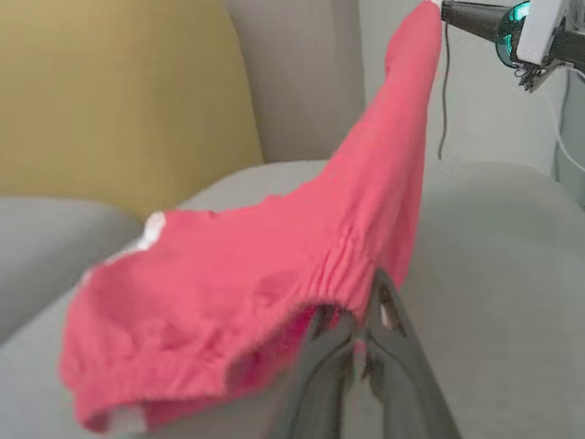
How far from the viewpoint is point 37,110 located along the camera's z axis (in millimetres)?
721

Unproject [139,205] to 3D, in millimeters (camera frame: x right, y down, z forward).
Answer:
(-262, -22, 728)

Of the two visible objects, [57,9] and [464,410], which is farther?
[57,9]

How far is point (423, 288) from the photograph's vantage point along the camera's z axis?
27.4 cm

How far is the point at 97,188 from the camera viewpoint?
746 mm

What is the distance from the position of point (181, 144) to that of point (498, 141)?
2.577 ft

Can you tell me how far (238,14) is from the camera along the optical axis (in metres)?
0.849

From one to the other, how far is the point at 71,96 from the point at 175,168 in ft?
0.624

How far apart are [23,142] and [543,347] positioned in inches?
34.02

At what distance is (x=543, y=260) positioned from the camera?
28.5 centimetres

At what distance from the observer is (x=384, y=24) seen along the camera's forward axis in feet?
3.191

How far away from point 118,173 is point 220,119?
19.3 centimetres

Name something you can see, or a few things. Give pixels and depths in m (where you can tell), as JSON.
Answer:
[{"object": "yellow backrest", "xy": [46, 64], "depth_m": 0.674}, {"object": "red garment", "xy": [230, 304]}]

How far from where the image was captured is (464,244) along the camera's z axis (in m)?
0.321

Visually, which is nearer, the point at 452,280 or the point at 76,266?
the point at 452,280

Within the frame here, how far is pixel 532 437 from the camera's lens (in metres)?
0.162

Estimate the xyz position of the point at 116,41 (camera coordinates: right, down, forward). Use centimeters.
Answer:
(-24.9, -25.5, 61.6)

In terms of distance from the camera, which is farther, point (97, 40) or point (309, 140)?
point (309, 140)
